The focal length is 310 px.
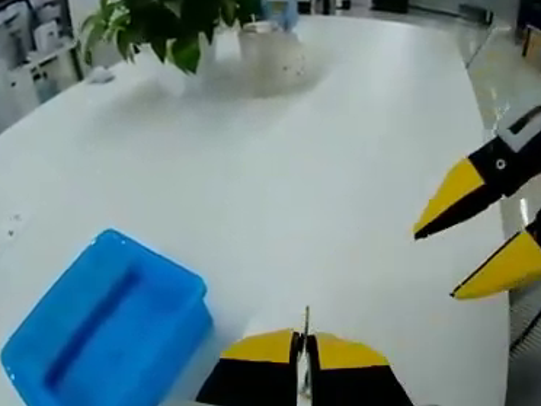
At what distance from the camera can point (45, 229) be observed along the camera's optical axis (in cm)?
33.7

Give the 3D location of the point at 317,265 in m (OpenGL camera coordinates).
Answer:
(0.042, -0.058, -0.275)

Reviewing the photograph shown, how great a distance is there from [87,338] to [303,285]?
207mm

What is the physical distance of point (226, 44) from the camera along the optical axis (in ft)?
3.057

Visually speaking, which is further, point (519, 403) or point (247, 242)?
point (247, 242)

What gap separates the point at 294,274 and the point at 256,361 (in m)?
0.189

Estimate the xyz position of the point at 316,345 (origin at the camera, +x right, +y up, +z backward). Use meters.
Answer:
(0.015, -0.051, -0.099)

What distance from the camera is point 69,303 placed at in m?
0.218

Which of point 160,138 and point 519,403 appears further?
point 160,138

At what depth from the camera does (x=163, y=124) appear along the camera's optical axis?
51.1cm

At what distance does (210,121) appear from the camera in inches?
19.81

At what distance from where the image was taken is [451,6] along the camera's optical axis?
4118mm

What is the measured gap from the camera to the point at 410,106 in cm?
49.8

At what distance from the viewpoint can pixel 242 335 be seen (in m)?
0.231

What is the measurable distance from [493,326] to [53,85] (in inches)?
150.51

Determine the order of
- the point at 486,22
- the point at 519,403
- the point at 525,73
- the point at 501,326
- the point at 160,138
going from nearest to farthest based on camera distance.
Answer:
the point at 519,403
the point at 501,326
the point at 160,138
the point at 525,73
the point at 486,22

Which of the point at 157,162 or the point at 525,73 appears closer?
the point at 157,162

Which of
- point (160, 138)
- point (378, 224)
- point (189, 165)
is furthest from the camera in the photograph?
point (160, 138)

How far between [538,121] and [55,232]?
0.484 meters

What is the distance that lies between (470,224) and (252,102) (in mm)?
420

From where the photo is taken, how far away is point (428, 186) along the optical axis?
33.7 cm

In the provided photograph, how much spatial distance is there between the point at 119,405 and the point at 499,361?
0.282 m

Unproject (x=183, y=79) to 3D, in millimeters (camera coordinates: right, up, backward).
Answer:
(-219, 297, -688)
